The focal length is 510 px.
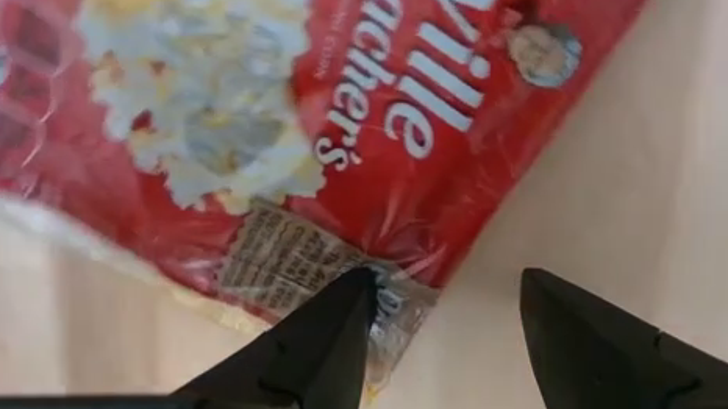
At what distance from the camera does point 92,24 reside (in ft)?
0.310

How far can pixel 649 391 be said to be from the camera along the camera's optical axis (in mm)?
60

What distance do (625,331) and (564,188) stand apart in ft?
0.099

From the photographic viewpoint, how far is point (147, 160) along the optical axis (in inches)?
3.95

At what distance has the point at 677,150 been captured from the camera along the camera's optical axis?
0.089 meters

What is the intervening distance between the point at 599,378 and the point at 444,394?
0.142 feet

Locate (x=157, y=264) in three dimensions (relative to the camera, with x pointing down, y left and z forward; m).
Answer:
(0.012, 0.043, 0.107)

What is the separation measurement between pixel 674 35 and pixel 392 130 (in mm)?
52

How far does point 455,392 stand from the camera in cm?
10.8

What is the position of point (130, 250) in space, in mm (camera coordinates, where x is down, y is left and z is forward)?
(9, 48, 107)

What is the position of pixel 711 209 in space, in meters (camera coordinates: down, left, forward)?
(0.001, -0.065, 0.090)

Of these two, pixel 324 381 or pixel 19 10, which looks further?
pixel 19 10

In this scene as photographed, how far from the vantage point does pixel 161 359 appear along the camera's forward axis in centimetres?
11.7

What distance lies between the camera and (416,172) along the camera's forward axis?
9.1 cm

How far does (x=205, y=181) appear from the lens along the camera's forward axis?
3.92 inches

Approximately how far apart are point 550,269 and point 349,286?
0.040m

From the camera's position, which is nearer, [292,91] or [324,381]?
[324,381]

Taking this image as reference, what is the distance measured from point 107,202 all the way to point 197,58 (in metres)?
0.035

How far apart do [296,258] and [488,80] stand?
0.050m

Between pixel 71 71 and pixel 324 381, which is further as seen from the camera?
pixel 71 71

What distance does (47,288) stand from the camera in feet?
0.383
